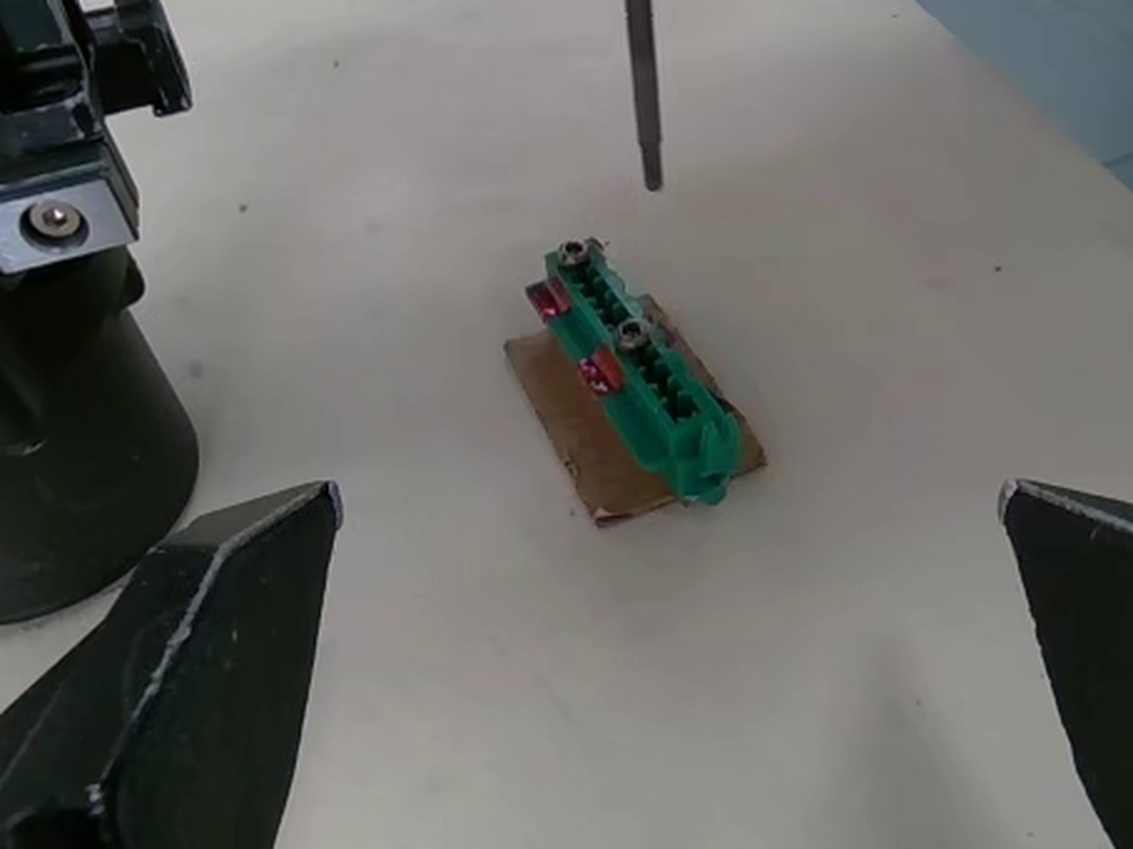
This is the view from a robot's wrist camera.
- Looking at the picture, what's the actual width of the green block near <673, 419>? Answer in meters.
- Close to 0.013 meters.
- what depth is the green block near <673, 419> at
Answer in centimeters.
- I'd estimate 14.1 centimeters.
